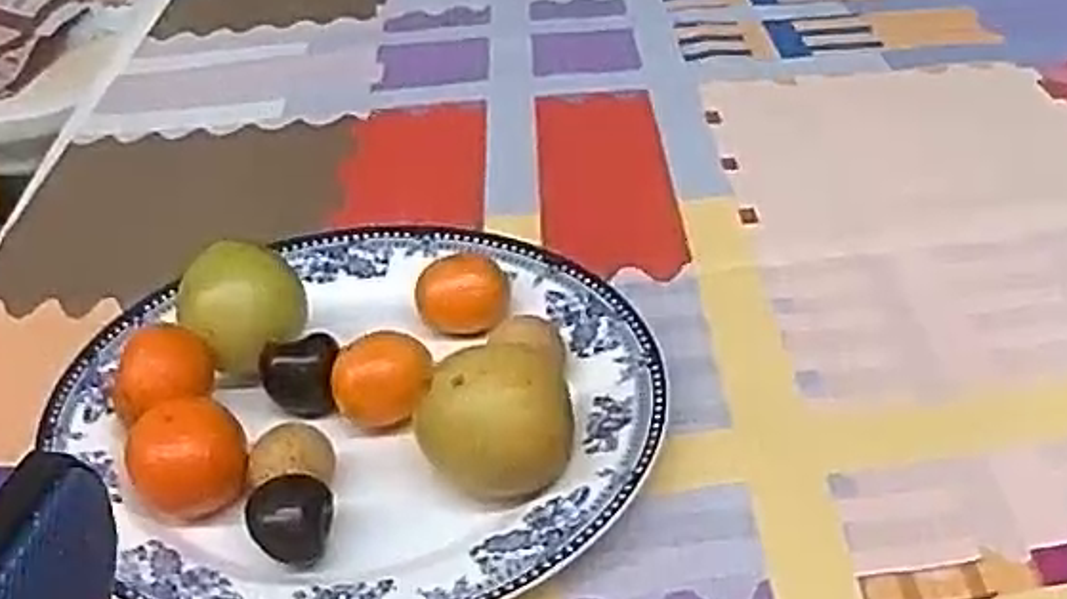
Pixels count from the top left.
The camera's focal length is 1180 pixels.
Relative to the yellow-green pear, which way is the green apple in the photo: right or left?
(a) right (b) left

(b) left

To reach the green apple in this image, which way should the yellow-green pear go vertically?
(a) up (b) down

(a) up

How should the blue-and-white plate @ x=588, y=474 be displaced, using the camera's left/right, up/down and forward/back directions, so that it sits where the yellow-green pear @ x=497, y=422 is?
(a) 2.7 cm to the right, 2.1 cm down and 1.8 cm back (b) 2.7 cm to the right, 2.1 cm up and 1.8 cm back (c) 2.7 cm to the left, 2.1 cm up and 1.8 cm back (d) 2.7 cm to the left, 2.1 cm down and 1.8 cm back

(c) 2.7 cm to the left, 2.1 cm up and 1.8 cm back

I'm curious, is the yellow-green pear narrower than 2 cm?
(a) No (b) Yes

(a) No

